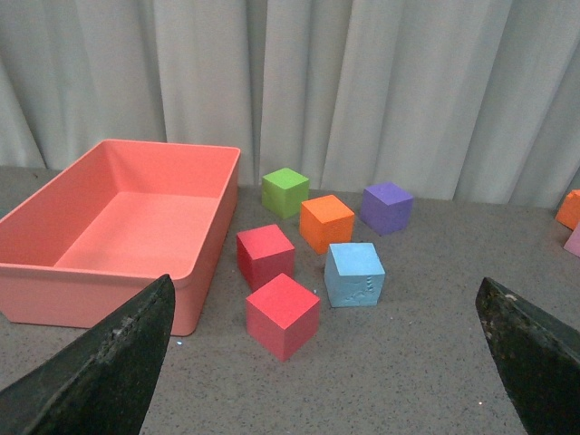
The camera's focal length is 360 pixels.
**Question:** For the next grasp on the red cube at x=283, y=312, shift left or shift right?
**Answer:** My answer: left.

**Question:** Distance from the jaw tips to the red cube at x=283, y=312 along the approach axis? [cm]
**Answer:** It's 20.0 cm.

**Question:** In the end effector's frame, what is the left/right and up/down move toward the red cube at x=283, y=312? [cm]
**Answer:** Move 1.7 cm left and 20.1 cm down.

